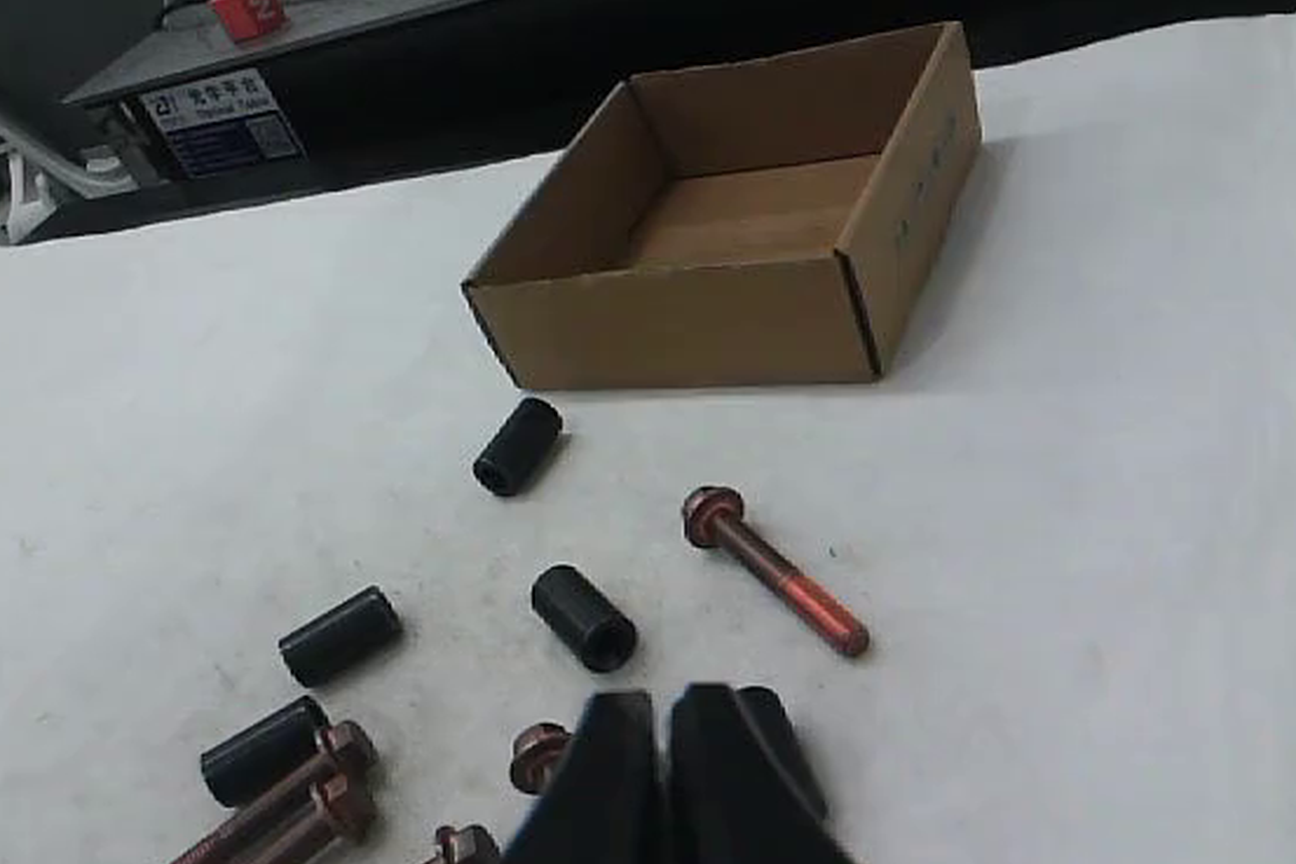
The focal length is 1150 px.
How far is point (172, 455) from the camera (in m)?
0.487
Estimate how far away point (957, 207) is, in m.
0.421
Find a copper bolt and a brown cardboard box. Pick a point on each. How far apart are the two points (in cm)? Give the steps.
Copper bolt: at (343, 811), depth ≈ 29.0 cm
Brown cardboard box: at (737, 225), depth ≈ 47.4 cm
Gap across the image ≈ 21.7 cm
Depth gap = 47.4 - 29.0 = 18.4 cm
Straight-line distance = √(gap across the image² + depth gap²) = √(21.7² + 18.4²) = 28.5 cm
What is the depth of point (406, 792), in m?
0.303
